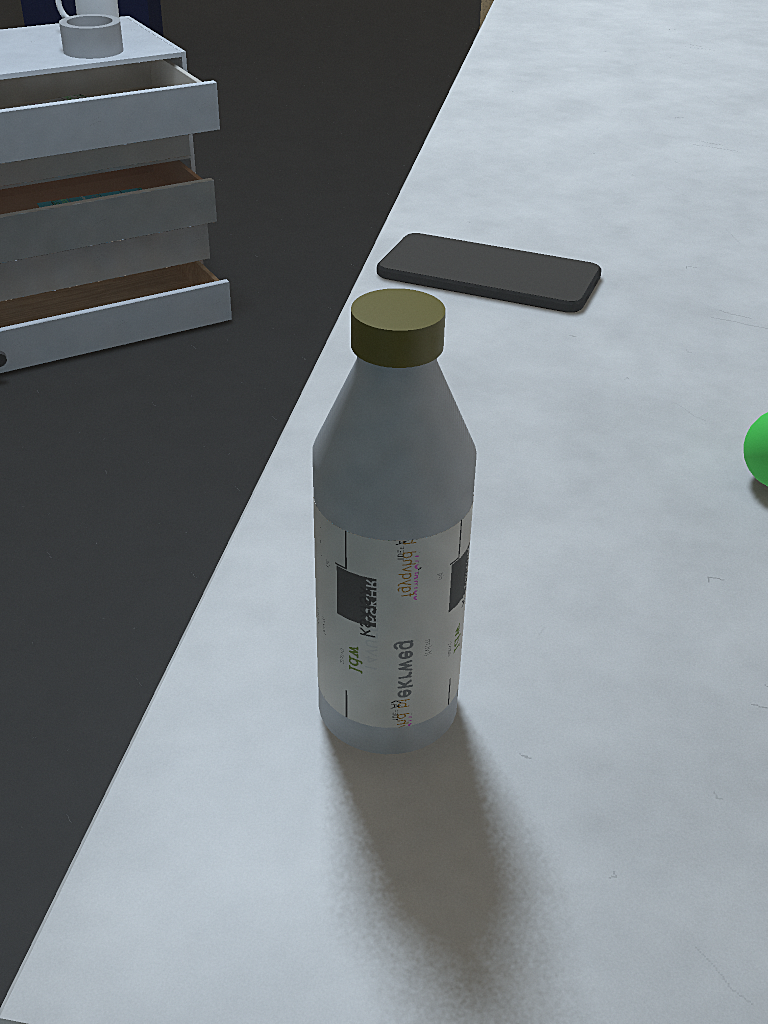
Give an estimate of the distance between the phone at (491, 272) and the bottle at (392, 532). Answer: Roughly 0.448 m.
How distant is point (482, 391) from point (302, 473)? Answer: Roughly 0.134 m.
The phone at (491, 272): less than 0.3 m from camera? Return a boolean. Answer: False
